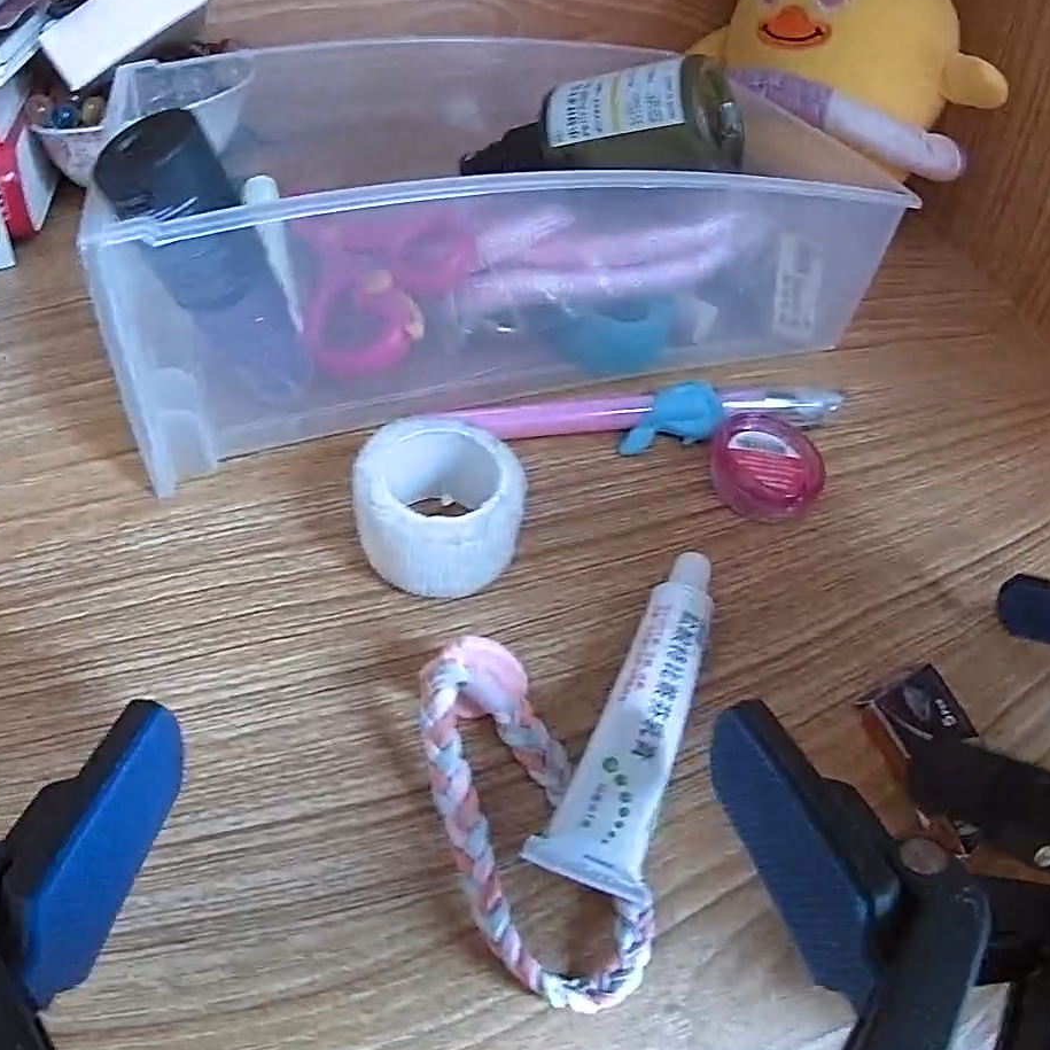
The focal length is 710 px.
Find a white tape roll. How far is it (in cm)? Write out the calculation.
Location: (418, 460)
Endpoints: (425, 595), (447, 419)
Apparent span = √((447 - 425)² + (595 - 419)²) = 177 px
Actual span ≈ 4.2 cm
Depth = focal length · actual span / apparent span = 710 · 4.2 / 177 = 16.8 cm
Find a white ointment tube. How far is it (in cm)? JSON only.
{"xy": [596, 838], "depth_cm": 11.6}
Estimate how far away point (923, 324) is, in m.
0.274
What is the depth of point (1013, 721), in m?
0.145
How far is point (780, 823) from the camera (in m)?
0.082
